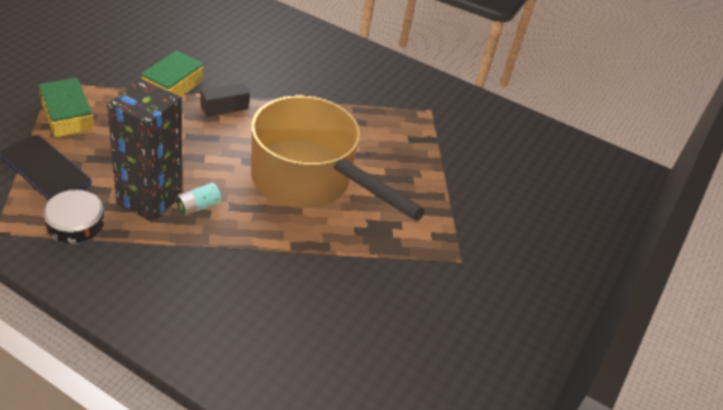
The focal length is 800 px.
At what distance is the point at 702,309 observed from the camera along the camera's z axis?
213.0 centimetres

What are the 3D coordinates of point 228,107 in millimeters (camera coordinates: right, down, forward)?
(-235, -172, 1390)

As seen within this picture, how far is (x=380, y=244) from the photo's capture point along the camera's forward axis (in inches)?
48.15

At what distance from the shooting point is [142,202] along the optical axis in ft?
3.822

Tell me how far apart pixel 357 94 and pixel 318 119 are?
0.187 meters

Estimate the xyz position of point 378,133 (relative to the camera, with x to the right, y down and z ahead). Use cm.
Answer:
(3.0, -12.7, 141.9)

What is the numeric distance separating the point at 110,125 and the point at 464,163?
2.004 feet

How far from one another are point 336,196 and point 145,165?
0.317m

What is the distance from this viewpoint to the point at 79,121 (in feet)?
4.227

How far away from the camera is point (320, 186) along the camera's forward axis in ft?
4.027

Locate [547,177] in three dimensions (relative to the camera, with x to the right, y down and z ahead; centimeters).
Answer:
(31.8, -4.8, 140.1)

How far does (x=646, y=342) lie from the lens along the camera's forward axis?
2.020 meters

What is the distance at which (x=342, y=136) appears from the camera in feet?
4.340

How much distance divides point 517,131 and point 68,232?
814 millimetres

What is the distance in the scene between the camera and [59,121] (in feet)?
4.169

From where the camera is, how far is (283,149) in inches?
52.89

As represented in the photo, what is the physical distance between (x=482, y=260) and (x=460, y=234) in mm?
58

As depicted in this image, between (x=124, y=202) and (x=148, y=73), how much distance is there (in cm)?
30.3

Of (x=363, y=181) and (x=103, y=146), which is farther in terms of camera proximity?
(x=103, y=146)
